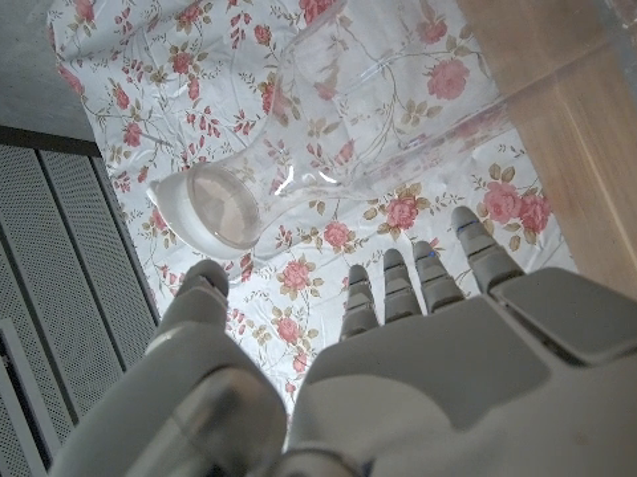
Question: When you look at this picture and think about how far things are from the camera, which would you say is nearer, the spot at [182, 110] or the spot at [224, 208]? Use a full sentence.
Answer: Of the spot at [182, 110] and the spot at [224, 208], the one in front from the camera's view is the spot at [224, 208].

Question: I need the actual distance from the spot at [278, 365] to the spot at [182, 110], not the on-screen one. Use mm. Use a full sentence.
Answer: distance from the spot at [278, 365] to the spot at [182, 110] is roughly 557 millimetres

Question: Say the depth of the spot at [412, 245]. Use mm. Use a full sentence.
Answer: In this image, the depth of the spot at [412, 245] is roughly 499 millimetres.

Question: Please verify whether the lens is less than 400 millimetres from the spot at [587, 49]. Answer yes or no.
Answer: yes

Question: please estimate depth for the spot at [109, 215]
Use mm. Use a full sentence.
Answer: The range from the camera to the spot at [109, 215] is 1547 millimetres.

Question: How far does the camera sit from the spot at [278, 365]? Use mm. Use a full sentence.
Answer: The estimated depth of the spot at [278, 365] from the camera is 629 millimetres.

